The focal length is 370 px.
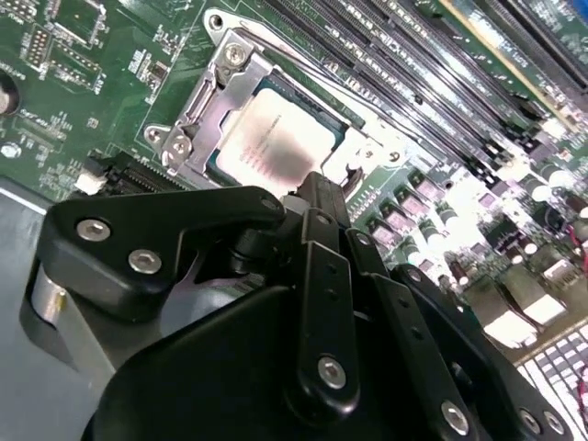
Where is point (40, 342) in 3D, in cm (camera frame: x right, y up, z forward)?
(-5.6, -2.7, 8.0)

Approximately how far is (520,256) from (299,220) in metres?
0.130

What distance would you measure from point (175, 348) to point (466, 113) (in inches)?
5.85

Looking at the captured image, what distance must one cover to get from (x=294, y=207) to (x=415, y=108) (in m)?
0.072

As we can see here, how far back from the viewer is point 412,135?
0.530 feet

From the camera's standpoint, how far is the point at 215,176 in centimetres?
17.0

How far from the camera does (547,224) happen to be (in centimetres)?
17.0

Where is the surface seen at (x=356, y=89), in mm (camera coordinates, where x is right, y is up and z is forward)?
(27, 54, 151)

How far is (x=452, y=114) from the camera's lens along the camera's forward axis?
155mm

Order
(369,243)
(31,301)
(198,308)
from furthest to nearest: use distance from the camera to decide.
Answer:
(198,308) → (369,243) → (31,301)

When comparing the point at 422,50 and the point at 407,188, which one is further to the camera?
the point at 407,188

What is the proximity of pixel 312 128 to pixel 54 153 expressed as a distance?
0.400 feet

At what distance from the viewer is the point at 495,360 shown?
91 millimetres

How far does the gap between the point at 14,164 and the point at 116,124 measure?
0.191 feet

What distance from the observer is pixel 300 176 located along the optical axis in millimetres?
166

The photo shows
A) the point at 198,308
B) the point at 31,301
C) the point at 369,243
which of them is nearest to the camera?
the point at 31,301

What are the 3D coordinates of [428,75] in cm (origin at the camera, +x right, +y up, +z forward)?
(5.5, 5.8, 14.8)

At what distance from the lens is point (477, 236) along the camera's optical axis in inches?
7.49

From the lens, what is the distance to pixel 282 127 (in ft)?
0.505

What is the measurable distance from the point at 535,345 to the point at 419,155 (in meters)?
0.116

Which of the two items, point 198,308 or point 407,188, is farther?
point 198,308

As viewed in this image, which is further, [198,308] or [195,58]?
[198,308]

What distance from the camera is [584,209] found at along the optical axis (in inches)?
6.67
